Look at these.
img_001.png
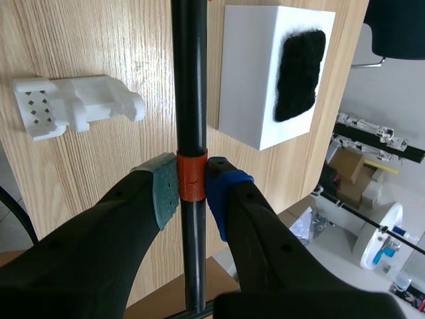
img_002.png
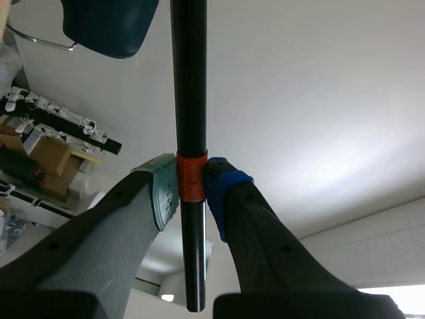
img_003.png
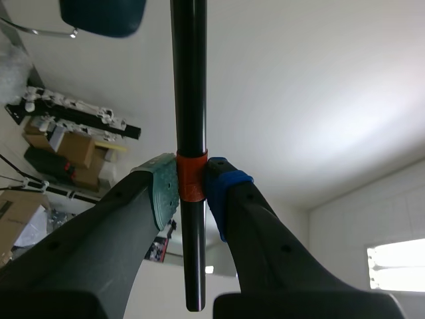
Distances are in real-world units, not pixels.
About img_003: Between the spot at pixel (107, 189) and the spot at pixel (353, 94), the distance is 2.1 metres.
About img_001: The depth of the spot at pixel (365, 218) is 1.5 metres.
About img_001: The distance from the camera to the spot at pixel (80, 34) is 0.2 metres.
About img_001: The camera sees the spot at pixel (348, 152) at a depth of 2.3 metres.
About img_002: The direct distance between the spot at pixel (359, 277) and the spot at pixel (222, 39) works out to 1.7 metres.
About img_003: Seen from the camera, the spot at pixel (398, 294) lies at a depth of 1.6 metres.
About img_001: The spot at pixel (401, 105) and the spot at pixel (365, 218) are 0.7 metres apart.
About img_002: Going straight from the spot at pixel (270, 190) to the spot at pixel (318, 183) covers 0.4 metres.
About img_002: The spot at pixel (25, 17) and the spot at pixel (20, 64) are 0.3 metres apart.
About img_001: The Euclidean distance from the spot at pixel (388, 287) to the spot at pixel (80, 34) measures 2.6 metres.
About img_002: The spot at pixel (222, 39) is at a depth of 1.1 metres.
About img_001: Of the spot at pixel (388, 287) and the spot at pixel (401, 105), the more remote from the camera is the spot at pixel (388, 287).
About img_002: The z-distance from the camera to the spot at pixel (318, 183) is 1.7 metres.
